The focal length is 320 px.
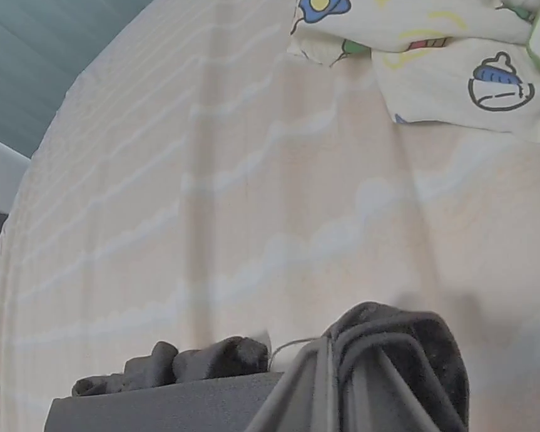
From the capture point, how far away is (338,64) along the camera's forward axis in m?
0.184

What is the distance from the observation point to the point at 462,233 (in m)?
0.110

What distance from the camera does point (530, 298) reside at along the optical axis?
8.5 centimetres

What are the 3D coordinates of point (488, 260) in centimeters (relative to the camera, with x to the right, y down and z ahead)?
(7.6, 1.8, 9.9)

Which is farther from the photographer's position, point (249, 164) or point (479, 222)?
point (249, 164)

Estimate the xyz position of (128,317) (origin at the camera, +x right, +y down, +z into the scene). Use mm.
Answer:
(-109, 78, 244)

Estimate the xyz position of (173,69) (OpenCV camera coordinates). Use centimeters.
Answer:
(-13.4, -19.0, 40.6)

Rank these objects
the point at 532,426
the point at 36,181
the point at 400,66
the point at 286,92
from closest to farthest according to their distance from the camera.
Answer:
1. the point at 532,426
2. the point at 400,66
3. the point at 286,92
4. the point at 36,181

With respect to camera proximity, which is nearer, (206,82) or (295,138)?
(295,138)

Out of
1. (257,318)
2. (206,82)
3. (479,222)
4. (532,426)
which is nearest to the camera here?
(532,426)

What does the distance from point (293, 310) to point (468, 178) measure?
9.5 cm

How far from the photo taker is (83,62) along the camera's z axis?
1528mm

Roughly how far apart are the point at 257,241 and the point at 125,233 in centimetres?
17.5

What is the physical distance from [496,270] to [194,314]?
15.7 centimetres

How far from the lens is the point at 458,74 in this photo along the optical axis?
108mm

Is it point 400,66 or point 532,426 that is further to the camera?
point 400,66

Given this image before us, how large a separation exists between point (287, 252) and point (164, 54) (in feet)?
1.482

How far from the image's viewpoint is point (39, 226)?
571 millimetres

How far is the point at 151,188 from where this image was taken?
0.972 ft

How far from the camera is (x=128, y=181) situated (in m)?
0.340

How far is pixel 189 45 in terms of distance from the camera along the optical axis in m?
0.412

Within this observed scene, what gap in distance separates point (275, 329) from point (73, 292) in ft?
0.945

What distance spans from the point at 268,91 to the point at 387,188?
13.5 centimetres
